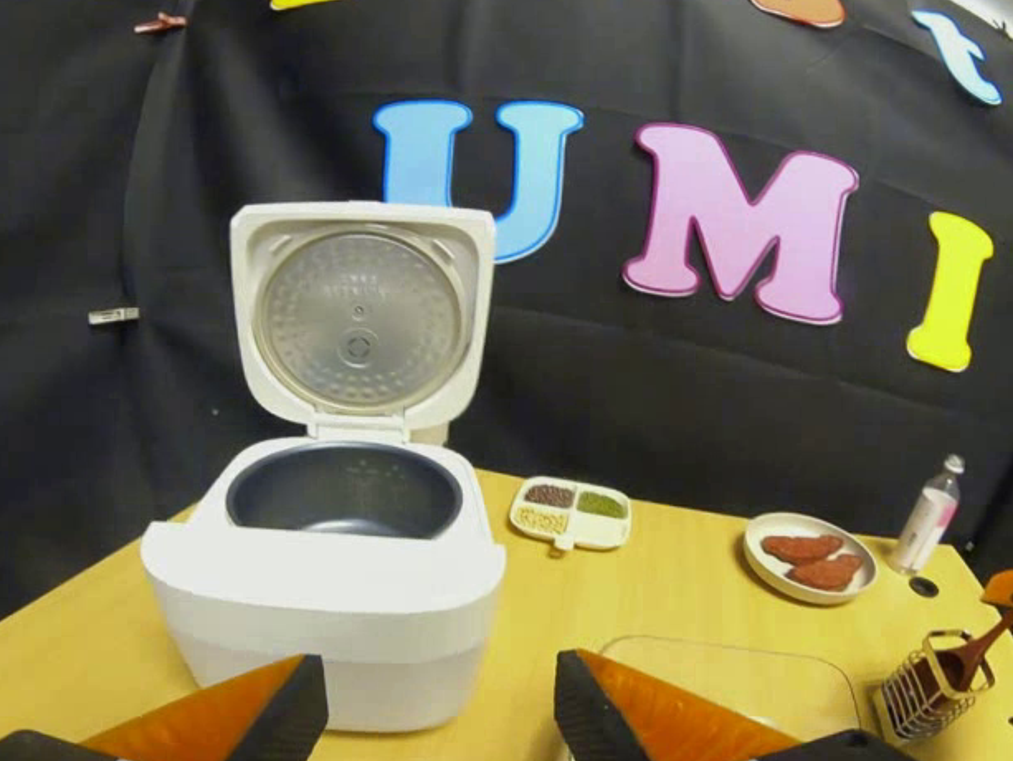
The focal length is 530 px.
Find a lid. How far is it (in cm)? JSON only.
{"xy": [361, 273], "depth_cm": 46.7}
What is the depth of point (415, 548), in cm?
31.0
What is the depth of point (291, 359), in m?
0.513
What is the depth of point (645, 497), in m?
0.820
